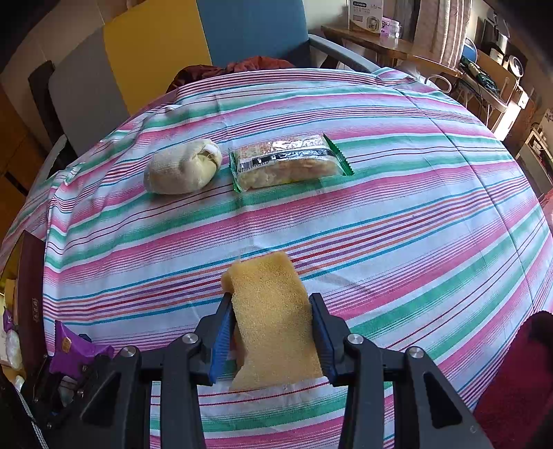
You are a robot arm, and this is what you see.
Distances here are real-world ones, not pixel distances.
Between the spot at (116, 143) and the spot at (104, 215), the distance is 139 mm.
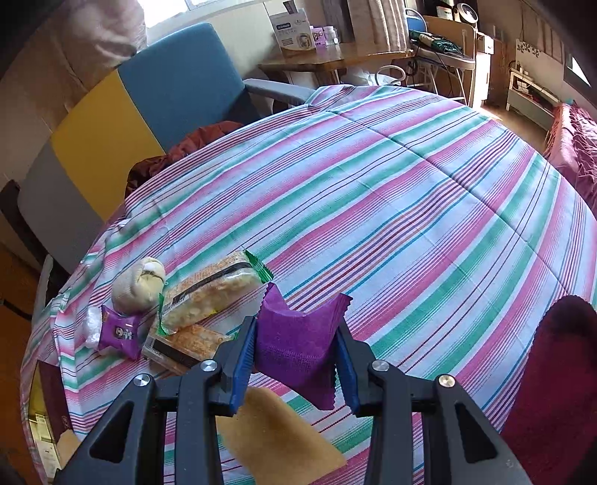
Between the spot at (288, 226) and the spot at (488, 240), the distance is 205 mm.
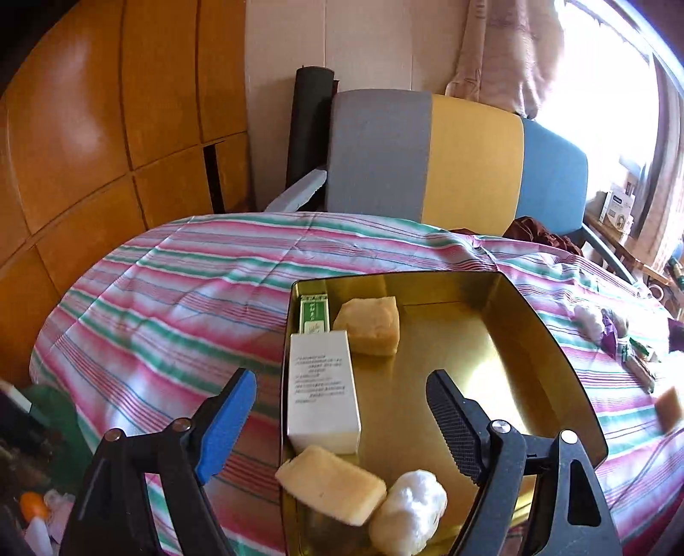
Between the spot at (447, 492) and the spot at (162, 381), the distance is 302 mm.
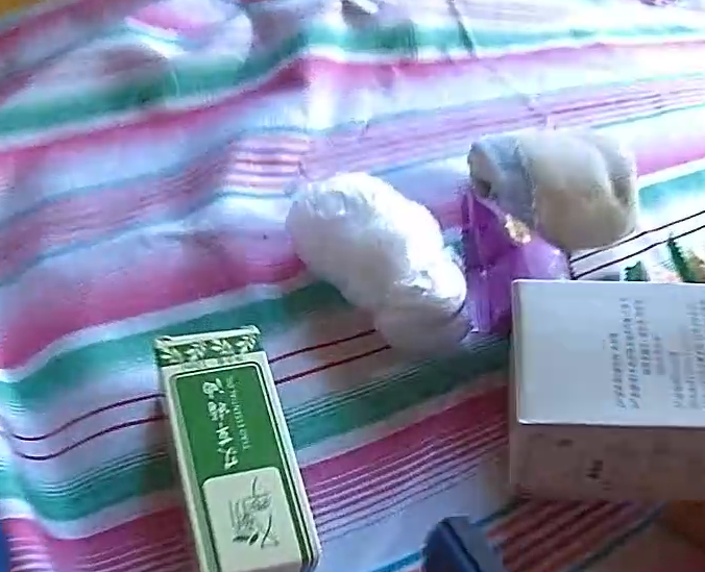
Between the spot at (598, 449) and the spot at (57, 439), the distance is 166 mm.
